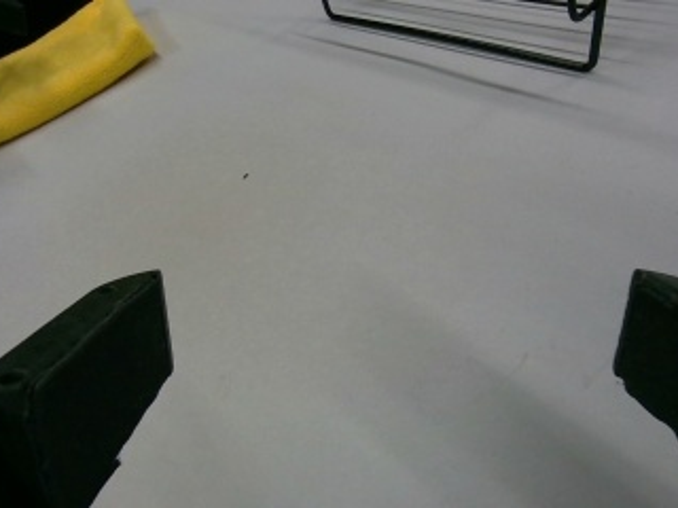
Question: Using depth, how far is pixel (484, 246) from pixel (393, 483)?
Answer: A string stretched from pixel (484, 246) to pixel (393, 483) would measure 91 millimeters.

Question: Using depth, how far is pixel (323, 458) from pixel (278, 166)?
Answer: A string stretched from pixel (323, 458) to pixel (278, 166) would measure 153 millimeters.

Question: Using depth, how far is pixel (240, 468) from pixel (435, 119)?
Answer: A string stretched from pixel (240, 468) to pixel (435, 119) would measure 180 millimeters.

